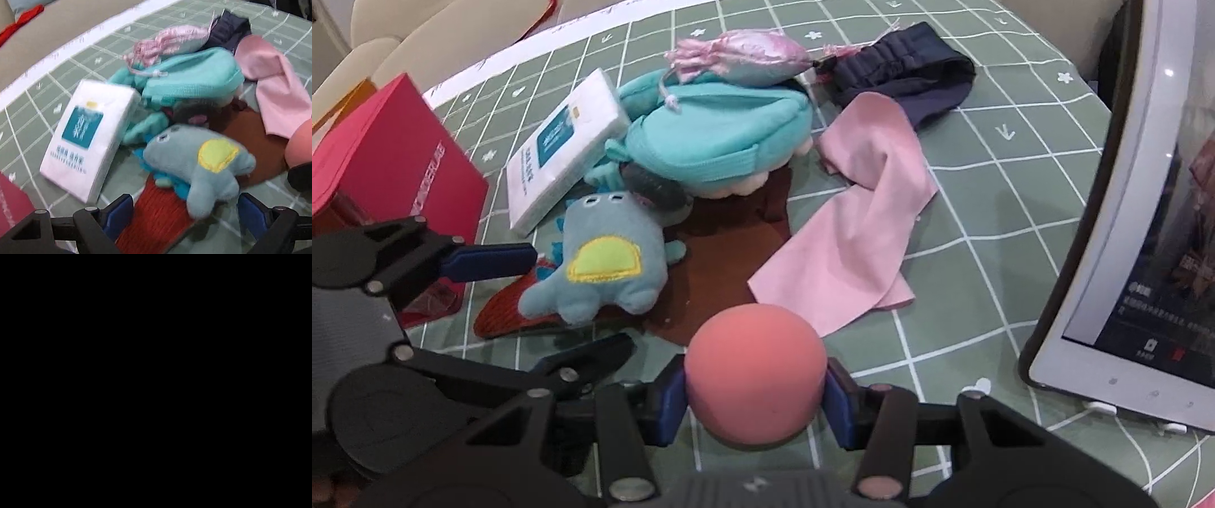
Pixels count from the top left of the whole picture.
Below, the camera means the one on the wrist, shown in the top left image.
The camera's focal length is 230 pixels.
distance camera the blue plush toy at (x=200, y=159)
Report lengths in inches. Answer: 5.3 in
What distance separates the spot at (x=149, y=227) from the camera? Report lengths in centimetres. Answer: 13.7 cm
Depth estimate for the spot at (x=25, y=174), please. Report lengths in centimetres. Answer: 21.6 cm
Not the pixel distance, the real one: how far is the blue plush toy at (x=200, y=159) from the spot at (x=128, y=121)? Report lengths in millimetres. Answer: 74 mm
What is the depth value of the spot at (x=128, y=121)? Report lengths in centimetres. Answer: 18.7 cm
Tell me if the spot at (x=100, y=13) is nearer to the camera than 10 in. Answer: No
